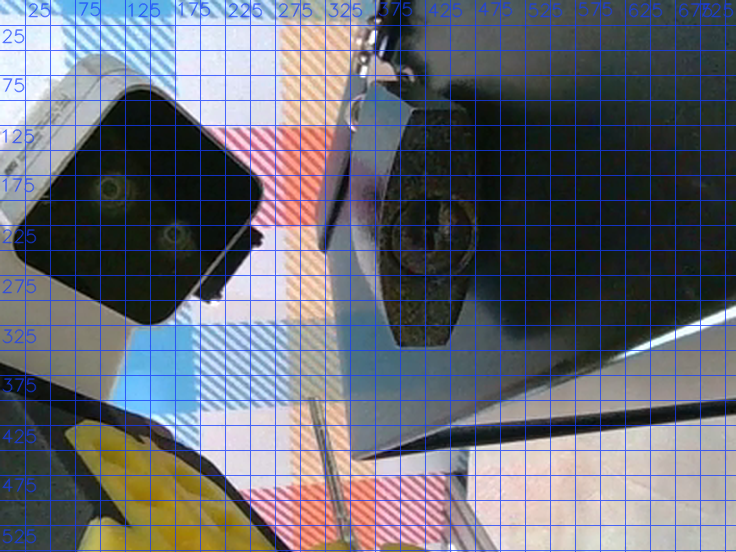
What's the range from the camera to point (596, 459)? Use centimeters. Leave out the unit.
41.8

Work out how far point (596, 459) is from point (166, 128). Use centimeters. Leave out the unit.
35.5

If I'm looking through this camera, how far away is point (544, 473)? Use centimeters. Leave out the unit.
49.1

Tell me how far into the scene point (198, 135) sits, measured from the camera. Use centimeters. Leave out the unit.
14.8

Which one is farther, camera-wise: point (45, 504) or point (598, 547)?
point (598, 547)

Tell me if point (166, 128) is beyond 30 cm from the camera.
Nope

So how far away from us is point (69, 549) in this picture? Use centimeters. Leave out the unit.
9.0

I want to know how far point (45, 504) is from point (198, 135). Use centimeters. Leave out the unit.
8.0

